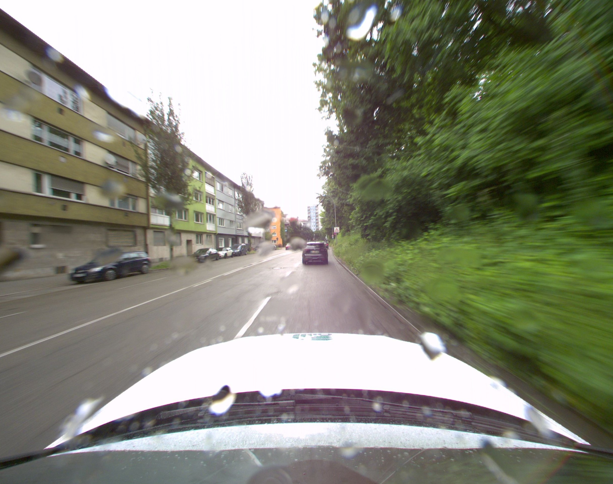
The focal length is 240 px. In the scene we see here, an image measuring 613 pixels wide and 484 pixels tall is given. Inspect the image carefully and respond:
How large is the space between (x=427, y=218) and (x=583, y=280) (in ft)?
28.6

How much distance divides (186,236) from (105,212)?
1192 centimetres

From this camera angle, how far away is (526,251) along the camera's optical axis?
3.73 m

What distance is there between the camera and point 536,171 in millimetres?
4574

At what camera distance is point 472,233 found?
5601mm

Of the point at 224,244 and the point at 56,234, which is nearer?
the point at 56,234

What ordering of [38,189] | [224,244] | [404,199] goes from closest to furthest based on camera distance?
[404,199], [38,189], [224,244]

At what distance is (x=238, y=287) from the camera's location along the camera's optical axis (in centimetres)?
833

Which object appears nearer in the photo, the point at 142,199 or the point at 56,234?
the point at 56,234

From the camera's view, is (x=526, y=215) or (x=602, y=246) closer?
(x=602, y=246)

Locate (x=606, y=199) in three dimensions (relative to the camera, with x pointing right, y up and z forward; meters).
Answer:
(4.81, 0.68, 3.82)

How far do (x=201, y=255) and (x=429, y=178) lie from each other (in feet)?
70.0

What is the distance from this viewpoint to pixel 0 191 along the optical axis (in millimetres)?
11898

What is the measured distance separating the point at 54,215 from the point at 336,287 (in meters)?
17.3

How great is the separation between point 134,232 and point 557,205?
2584 cm

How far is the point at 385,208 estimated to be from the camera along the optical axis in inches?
413

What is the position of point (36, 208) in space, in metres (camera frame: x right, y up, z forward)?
(-14.76, 1.83, 13.40)

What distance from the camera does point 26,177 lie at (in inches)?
512

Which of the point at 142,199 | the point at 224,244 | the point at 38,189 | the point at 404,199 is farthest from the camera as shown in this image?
the point at 224,244

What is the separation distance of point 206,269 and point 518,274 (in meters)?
14.8

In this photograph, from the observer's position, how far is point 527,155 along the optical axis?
15.1 ft

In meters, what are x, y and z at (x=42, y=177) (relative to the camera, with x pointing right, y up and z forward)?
(-15.29, 3.72, 14.15)

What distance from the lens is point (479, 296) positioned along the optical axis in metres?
3.05
